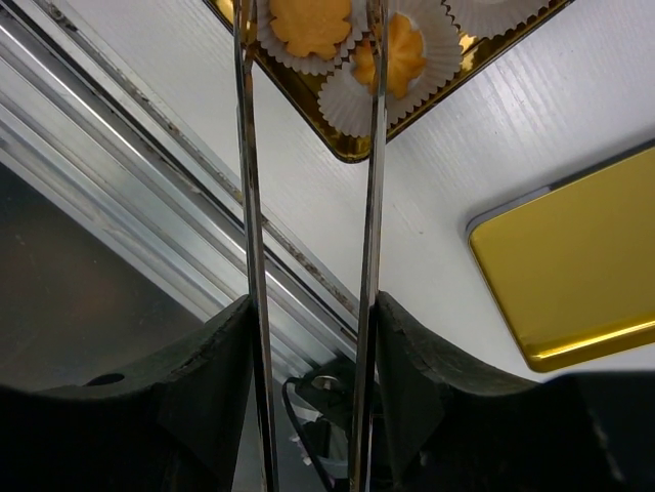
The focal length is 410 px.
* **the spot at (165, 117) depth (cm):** 27.7
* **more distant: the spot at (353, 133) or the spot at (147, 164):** spot at (147, 164)
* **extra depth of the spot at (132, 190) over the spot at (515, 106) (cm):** 5.6
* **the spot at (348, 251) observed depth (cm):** 31.6
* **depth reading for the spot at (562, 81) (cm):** 23.5
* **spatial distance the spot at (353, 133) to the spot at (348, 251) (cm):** 10.8
